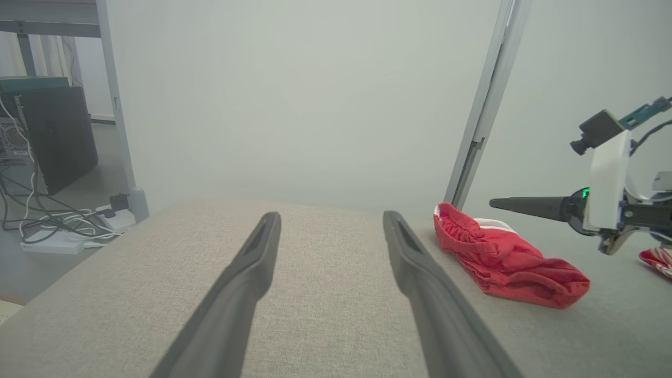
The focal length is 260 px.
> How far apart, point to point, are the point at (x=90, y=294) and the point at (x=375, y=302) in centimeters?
29.7 centimeters
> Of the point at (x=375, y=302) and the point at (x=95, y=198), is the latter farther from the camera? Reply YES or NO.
YES
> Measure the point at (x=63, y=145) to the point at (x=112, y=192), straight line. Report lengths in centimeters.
29.7 centimeters
